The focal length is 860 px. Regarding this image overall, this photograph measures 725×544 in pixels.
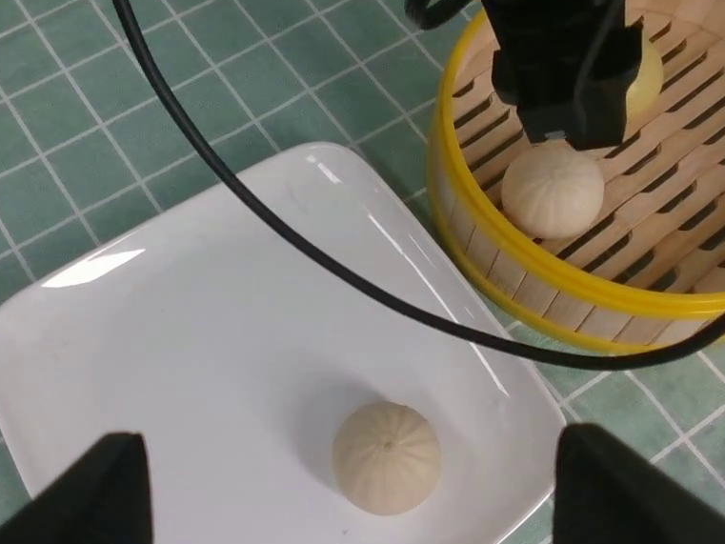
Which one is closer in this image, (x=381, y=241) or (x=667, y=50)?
(x=381, y=241)

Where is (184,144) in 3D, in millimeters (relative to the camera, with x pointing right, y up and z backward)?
(-110, 79, -530)

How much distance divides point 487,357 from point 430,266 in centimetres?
6.0

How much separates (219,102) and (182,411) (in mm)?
206

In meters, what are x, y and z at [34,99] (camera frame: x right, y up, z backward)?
(-0.208, 0.110, -0.540)

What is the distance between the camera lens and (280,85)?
554 millimetres

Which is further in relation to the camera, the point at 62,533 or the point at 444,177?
the point at 444,177

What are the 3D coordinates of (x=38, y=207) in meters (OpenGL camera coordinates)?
(-0.192, 0.038, -0.504)

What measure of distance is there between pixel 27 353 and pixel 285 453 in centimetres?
14.8

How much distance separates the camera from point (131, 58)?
1.834 ft

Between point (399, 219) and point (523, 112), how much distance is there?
6.89 inches

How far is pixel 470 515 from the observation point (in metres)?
0.426

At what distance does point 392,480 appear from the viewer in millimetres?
400

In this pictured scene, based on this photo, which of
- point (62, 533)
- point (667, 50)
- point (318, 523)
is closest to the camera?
point (62, 533)

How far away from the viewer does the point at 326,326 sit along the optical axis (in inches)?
18.59

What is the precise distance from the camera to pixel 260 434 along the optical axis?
44.3cm

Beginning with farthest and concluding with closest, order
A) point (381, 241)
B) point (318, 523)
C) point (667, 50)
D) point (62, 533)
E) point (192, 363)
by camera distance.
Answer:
point (667, 50) → point (381, 241) → point (192, 363) → point (318, 523) → point (62, 533)

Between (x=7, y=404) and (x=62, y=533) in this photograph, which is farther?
(x=7, y=404)

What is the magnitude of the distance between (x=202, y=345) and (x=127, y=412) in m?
0.052

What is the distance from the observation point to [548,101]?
0.315m

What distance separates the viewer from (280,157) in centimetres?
49.8

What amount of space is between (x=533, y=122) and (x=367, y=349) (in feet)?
0.606

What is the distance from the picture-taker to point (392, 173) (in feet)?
1.726
